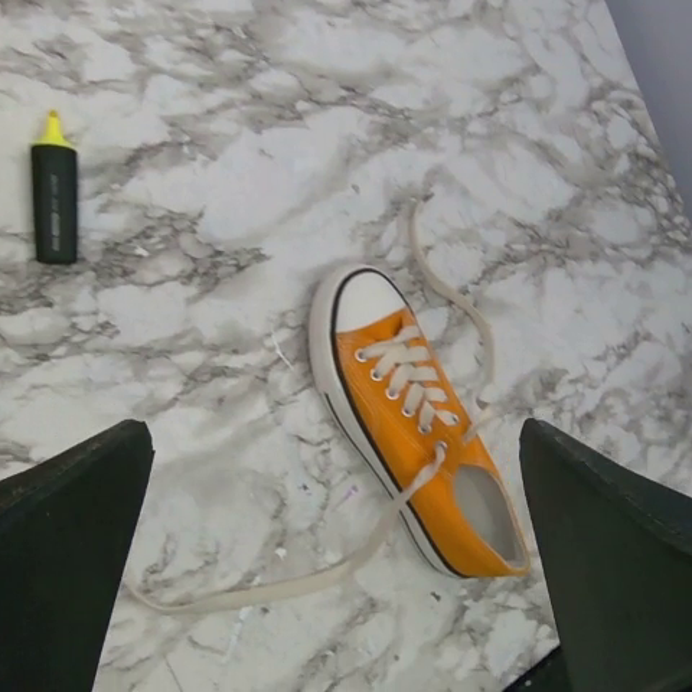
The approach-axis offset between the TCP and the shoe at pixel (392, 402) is 176mm.
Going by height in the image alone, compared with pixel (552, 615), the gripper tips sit higher.
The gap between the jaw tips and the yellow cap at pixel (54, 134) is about 344mm.
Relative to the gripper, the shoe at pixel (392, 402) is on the right.
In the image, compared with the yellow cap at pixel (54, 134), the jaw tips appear lower.
